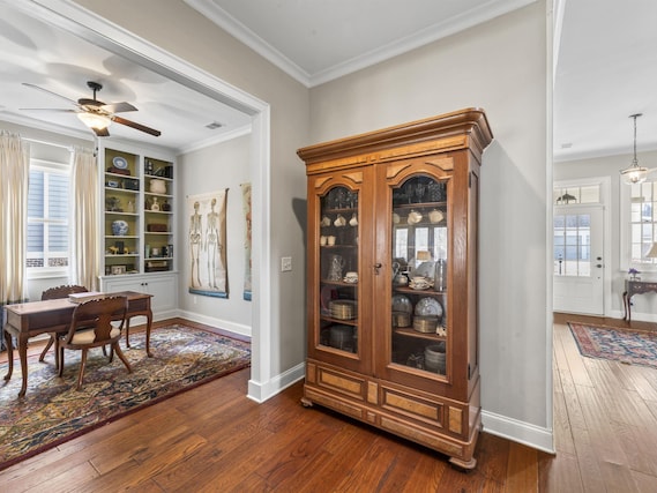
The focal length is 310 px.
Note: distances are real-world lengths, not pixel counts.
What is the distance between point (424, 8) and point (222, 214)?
370 centimetres

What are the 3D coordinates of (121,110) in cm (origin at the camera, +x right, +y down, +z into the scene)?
(-208, -137, 305)

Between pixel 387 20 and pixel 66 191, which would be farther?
pixel 66 191

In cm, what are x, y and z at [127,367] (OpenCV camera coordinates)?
(-204, 123, 308)

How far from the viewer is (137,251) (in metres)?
5.11

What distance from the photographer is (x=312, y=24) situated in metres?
2.32

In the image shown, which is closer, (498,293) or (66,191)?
(498,293)

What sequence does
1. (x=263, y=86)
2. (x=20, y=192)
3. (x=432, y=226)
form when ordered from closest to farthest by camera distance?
(x=432, y=226)
(x=263, y=86)
(x=20, y=192)

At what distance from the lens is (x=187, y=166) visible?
17.7 feet

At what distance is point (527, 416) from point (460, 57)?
8.41ft

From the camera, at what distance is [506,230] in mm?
2135

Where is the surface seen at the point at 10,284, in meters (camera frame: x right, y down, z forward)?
(-4.10, 0.49, 3.90)

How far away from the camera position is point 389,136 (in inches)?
80.0

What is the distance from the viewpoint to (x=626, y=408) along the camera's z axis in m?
2.49

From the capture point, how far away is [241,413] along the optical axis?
238 cm

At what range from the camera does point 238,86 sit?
2369 mm

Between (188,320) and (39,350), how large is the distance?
6.33ft

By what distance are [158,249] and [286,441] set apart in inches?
177

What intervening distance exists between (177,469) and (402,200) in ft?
7.08

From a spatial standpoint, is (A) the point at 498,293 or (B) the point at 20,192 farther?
(B) the point at 20,192

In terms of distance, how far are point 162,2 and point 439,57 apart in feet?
6.38

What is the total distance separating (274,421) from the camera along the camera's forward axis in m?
2.27

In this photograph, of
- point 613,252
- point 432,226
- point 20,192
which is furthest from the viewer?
point 613,252
